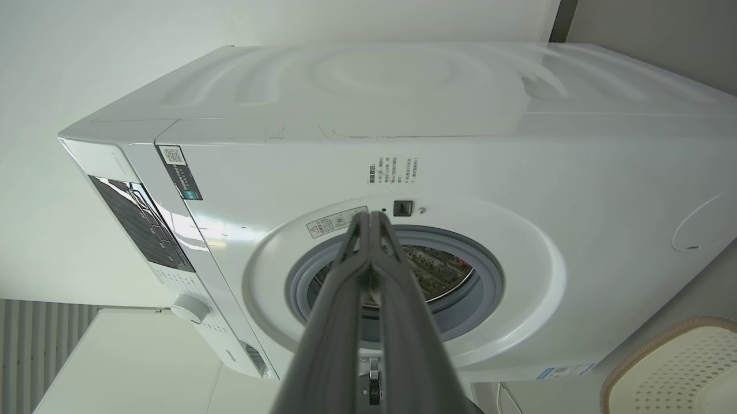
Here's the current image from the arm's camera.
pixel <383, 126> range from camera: 10.9 in
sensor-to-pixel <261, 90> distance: 14.5 in
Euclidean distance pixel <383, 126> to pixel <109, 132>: 10.9 in
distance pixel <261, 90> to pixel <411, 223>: 10.3 in
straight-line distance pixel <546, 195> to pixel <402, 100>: 7.6 in
